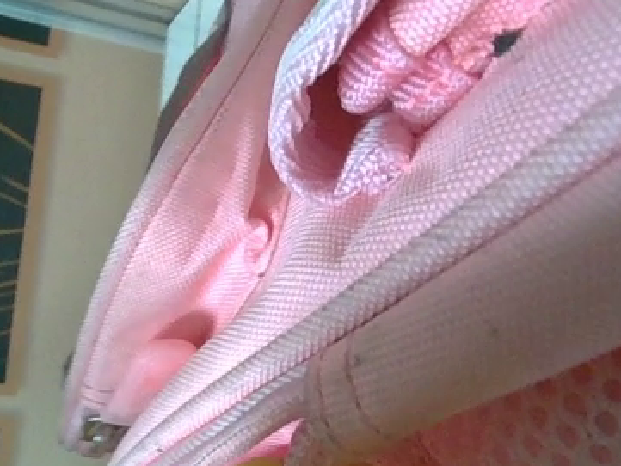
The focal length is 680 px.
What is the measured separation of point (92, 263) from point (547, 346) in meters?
0.673

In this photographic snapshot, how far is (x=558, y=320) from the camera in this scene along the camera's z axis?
70mm

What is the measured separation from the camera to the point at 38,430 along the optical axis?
0.655 metres

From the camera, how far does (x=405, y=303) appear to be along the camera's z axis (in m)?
0.077

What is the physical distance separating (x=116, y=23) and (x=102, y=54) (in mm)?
36

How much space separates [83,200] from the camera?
69.9 cm

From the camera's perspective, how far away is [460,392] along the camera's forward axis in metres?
0.074

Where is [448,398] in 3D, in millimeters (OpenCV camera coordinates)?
(15, 18, 74)

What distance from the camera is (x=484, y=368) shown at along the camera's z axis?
0.073 m

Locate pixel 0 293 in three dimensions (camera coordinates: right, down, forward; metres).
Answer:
(-0.306, 0.060, 0.656)

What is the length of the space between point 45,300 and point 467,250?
0.666 metres

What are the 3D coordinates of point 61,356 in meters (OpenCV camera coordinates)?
(-0.252, 0.125, 0.672)

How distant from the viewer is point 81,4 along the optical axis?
0.700 meters

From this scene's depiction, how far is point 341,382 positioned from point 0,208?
667 mm

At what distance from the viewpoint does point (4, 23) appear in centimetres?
68.2

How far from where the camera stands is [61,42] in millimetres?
707
